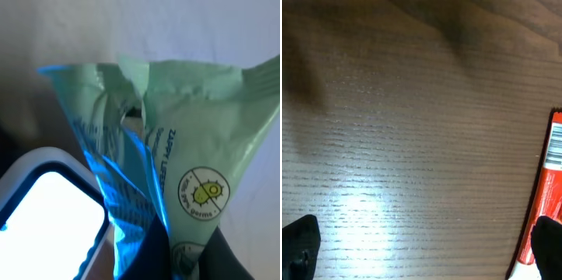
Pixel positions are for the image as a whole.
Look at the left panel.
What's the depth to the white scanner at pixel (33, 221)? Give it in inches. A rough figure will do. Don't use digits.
six inches
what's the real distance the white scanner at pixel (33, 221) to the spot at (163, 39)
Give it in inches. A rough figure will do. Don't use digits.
five inches
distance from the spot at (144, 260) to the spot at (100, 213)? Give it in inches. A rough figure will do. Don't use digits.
five inches
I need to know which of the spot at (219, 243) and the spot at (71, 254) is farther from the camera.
the spot at (71, 254)
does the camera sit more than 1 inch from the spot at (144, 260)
yes
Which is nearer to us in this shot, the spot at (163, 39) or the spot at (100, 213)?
the spot at (163, 39)
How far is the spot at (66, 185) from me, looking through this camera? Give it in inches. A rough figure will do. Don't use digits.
six inches
